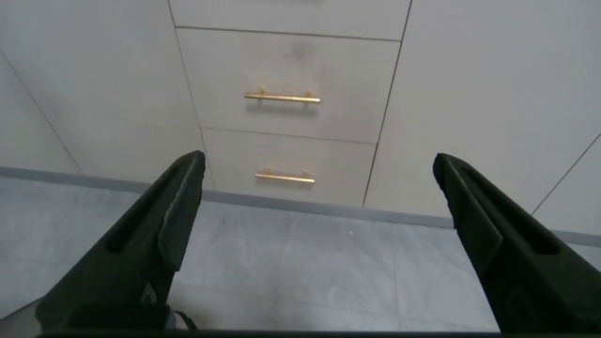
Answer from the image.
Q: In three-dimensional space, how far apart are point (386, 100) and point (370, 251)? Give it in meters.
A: It's about 0.414 meters.
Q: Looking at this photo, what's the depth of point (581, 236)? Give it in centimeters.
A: I'd estimate 89.0 centimeters.
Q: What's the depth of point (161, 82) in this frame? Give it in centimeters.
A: Estimated at 66.6 centimeters.
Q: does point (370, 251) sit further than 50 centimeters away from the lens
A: yes
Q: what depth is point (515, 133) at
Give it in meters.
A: 0.669 meters.
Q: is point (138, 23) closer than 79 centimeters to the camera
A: yes
